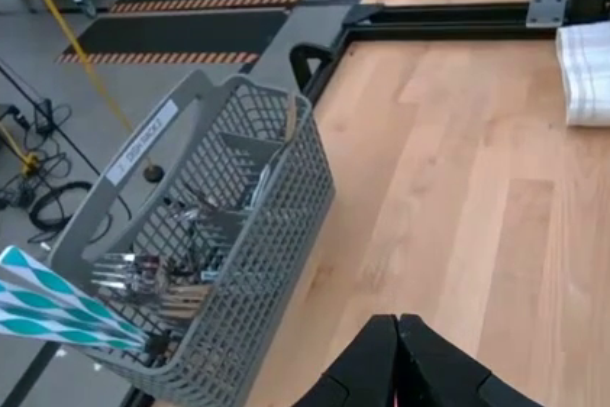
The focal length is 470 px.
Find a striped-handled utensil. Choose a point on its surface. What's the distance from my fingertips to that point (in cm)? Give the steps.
Where the fingertips would meet: at (399, 340), depth ≈ 11.0 cm
Striped-handled utensil: at (15, 261), depth ≈ 30.0 cm
Ahead = object depth − fingertip depth = 30.0 − 11.0 = 19.0 cm
Right of the fingertips ≈ -23.0 cm
Down from the fingertips ≈ -1.7 cm
Distance = √(ahead² + right² + down²) = √(19.0² + (-23.0)² + (-1.7)²) = 29.9 cm
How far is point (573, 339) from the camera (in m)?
0.428
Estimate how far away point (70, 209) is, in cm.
204.5
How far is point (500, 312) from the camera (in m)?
0.459
